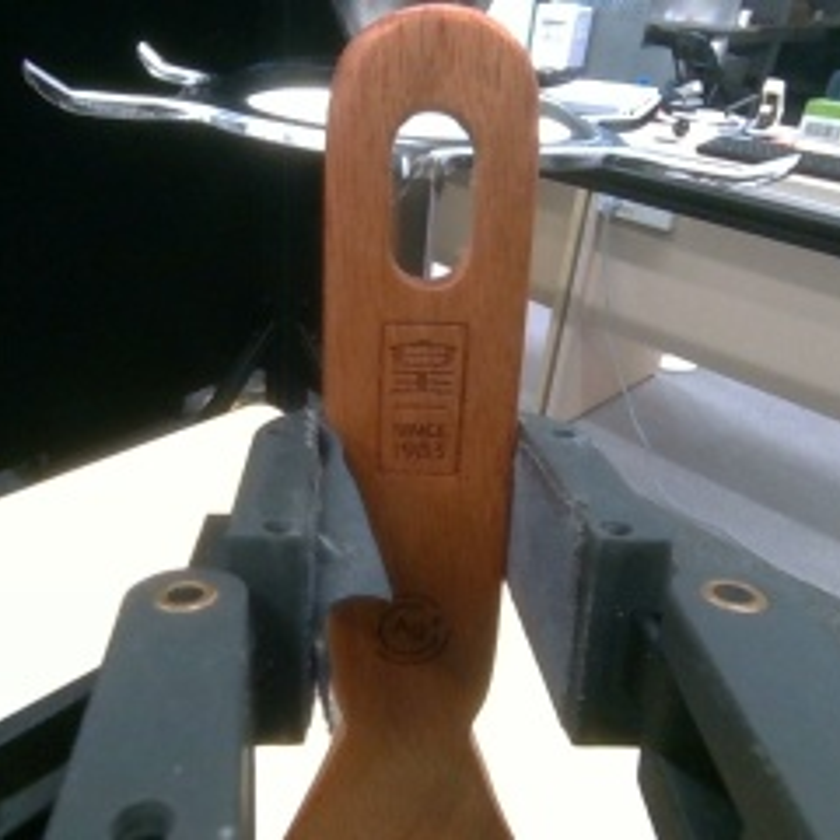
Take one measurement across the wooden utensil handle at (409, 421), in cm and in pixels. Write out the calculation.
True size ≈ 2.3 cm
Edges: (332, 418), (514, 426)
Size in the image = √((514 - 332)² + (426 - 418)²) = 182 px
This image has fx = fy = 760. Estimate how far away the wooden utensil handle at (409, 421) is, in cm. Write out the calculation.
Distance from the camera = focal length × true size / size in the image = 760 × 2.3 / 182 = 9.6 cm
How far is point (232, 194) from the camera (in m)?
1.251
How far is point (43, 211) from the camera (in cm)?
101.5
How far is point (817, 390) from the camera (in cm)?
156.9
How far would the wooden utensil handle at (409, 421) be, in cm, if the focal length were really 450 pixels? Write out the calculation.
Distance from the camera = focal length × true size / size in the image = 450 × 2.3 / 182 = 5.7 cm
